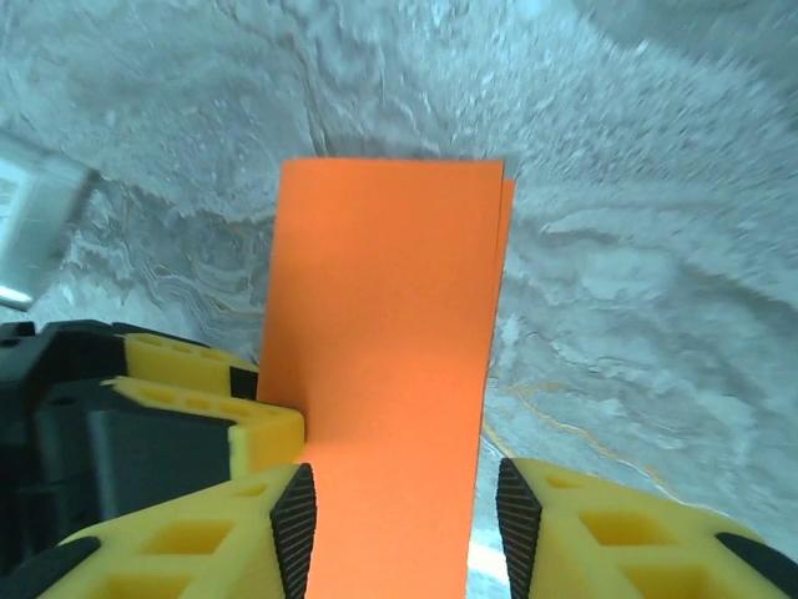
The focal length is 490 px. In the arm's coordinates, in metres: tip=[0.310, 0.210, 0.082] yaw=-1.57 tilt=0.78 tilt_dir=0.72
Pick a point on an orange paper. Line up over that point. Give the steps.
Orange paper: pixel (389, 246)
Going straight down, the gripper lands at: (525, 434)
Gap right in the image ≈ -0.040 m
Gap up in the image ≈ 0.063 m
Image right, in the arm's axes = (cos(yaw), sin(yaw)) = (cos(-1.57), sin(-1.57)) = (0.001, -1.000)
Image up, in the arm's axes = (-sin(yaw), cos(yaw)) = (1.000, 0.001)
Move = gap right × image right + gap up × image up = -0.040 × (0.001, -1.000) + 0.063 × (1.000, 0.001) = (0.063, 0.040) m
New position = tip + move = (0.310, 0.210) + (0.063, 0.040) = (0.373, 0.250) m
Distance to move = √(0.063² + 0.040²) = 0.075 m
Lined up before the move (within 0.02 m)? 0.075 ≥ 0.02, so no
